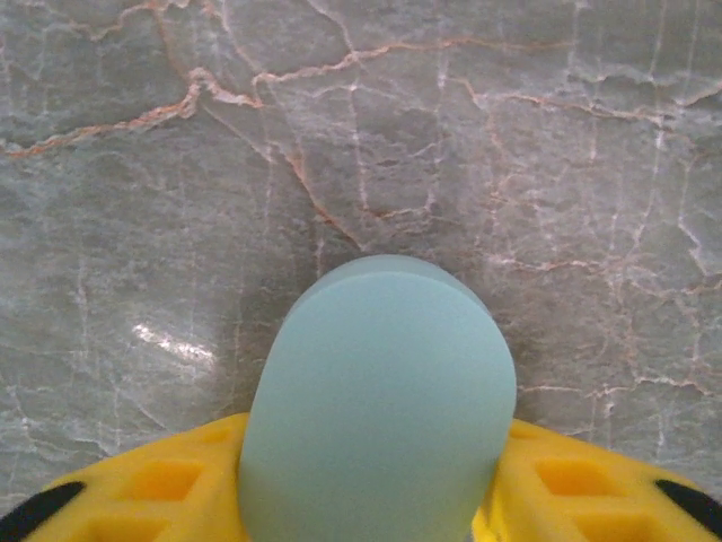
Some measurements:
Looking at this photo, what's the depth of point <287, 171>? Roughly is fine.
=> 0.09 m
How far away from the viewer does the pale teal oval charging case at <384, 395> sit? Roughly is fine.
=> 0.07 m
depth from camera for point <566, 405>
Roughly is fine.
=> 0.09 m
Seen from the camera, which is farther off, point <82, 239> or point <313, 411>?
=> Point <82, 239>
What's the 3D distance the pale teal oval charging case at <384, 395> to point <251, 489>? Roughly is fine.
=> 0.03 m
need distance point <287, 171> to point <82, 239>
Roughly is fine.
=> 0.05 m
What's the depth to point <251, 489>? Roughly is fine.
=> 0.07 m
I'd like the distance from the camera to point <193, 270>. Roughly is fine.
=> 0.09 m
